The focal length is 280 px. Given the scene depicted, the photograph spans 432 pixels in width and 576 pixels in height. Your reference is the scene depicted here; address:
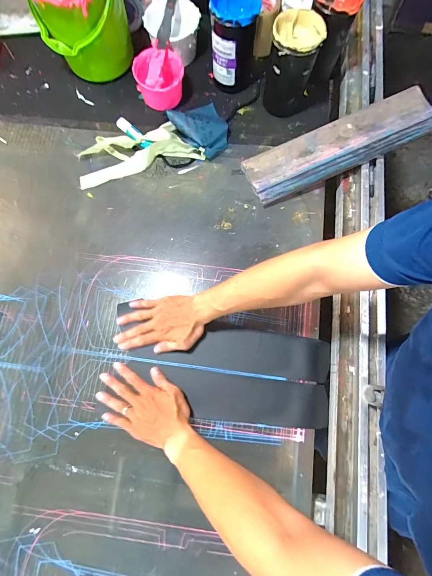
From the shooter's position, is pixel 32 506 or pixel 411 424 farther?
pixel 32 506

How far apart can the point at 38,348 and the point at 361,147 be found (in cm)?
81.8

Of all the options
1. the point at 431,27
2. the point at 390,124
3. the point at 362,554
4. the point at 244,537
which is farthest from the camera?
the point at 431,27

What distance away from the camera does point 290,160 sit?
64.5cm

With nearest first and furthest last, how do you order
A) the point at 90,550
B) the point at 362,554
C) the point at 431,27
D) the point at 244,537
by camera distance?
the point at 362,554 → the point at 244,537 → the point at 90,550 → the point at 431,27

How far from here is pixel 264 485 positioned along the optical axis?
14.84 inches

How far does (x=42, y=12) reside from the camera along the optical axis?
1.994ft

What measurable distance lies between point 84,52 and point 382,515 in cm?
112.8

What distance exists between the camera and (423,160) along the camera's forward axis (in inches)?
61.45

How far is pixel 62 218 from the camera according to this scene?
2.191 feet

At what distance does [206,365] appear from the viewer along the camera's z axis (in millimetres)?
575

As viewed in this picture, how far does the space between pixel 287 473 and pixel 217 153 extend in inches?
27.78

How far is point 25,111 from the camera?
2.462 ft

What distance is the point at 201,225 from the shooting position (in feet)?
2.125

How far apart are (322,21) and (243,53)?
177mm

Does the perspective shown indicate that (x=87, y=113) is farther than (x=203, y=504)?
Yes

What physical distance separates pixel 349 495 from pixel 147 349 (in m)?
0.471

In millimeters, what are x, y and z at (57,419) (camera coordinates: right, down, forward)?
(-314, 259, 557)

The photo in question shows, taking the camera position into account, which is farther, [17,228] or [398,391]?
[17,228]

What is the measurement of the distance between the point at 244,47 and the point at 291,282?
58.5 centimetres

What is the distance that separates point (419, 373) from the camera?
1.060 feet

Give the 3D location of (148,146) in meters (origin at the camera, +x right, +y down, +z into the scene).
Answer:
(-0.155, -0.328, 0.662)

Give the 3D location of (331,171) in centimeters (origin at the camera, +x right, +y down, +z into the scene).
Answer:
(25.7, -26.0, 63.9)
